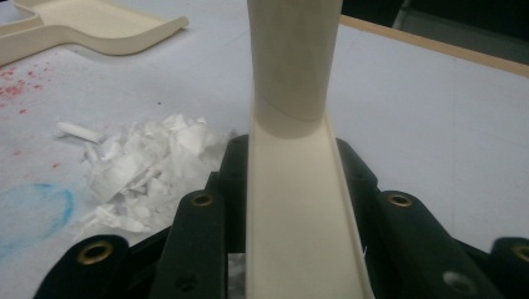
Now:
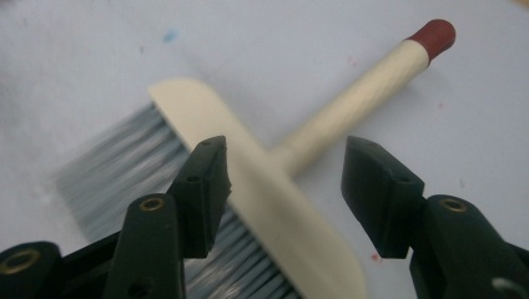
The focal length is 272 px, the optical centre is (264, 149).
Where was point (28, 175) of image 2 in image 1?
out of view
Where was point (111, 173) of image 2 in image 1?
out of view
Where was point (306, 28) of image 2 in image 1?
[474, 153]
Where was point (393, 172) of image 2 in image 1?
on the gripper
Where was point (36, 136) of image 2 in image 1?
out of view
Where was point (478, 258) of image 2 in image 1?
on the gripper
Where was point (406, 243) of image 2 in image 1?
on the gripper
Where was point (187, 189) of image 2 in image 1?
on the gripper
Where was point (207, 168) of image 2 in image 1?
on the gripper
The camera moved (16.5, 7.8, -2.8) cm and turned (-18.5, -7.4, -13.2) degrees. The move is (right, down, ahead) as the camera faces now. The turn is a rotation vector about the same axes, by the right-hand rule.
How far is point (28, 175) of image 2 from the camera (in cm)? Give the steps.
Match in image 1: out of view, so can't triangulate
Depth ≈ 14.8 cm
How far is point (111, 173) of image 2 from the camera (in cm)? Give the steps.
Match in image 1: out of view, so can't triangulate
Depth ≈ 15.4 cm
